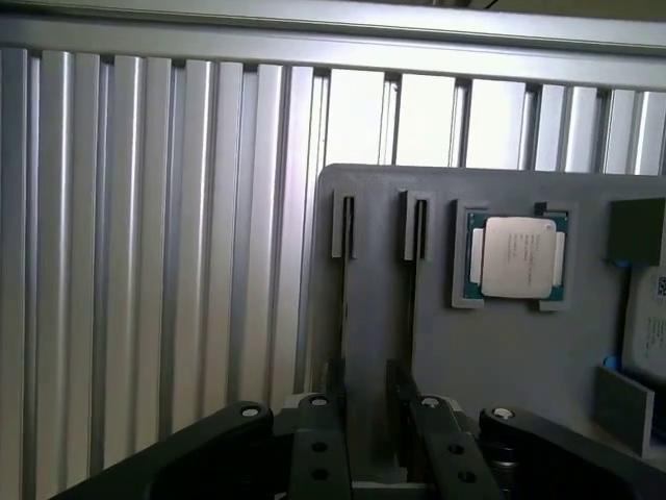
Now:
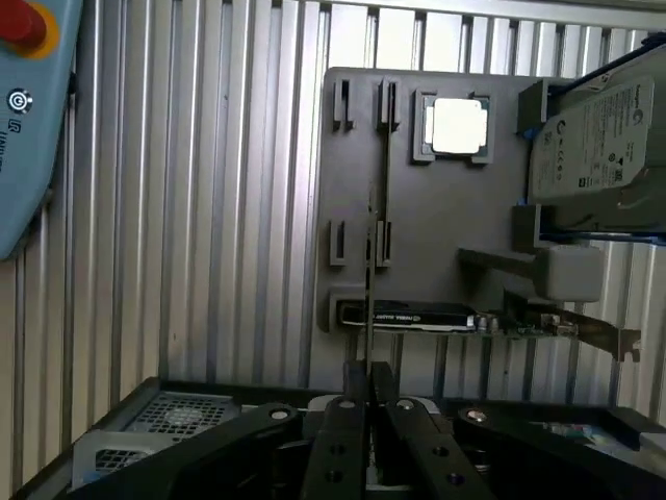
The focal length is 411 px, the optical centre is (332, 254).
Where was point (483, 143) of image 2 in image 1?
[558, 282]
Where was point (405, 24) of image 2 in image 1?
[440, 95]
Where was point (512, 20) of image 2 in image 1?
[601, 88]
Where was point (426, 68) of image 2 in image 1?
[471, 158]
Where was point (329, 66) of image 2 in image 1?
[326, 159]
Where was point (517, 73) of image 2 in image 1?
[607, 167]
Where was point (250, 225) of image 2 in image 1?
[210, 387]
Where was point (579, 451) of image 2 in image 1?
on the gripper
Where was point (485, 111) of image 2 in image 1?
[562, 235]
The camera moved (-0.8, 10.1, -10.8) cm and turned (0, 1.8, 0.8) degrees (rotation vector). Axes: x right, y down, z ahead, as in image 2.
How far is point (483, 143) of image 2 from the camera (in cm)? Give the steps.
Same point in image 1: (558, 282)
Lens distortion: small
Without the rotation = (558, 282) rotated by (0, -1.8, -0.8) degrees = (542, 279)
Disparity in y = 279 - 143 = 136 px
Pixels from centre = 279 - 254 = 25 px
Depth = (focal length * move down - pixels from centre * move ahead) / disparity = (411 * 10.1 - 25 * (-10.8)) / 136 = (4151.1 - (-270)) / 136 = 4421.1 / 136 = 32.5 cm
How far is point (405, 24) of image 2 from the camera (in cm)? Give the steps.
Same point in image 1: (440, 95)
Lens distortion: small
Without the rotation = (440, 95) rotated by (0, -1.8, -0.8) degrees = (424, 95)
Disparity in y = 95 - 24 = 71 px
Pixels from centre = 95 - 254 = -159 px
Depth = (focal length * move down - pixels from centre * move ahead) / disparity = (411 * 10.1 - (-159) * (-10.8)) / 71 = (4151.1 - 1717.2) / 71 = 2433.9 / 71 = 34.3 cm
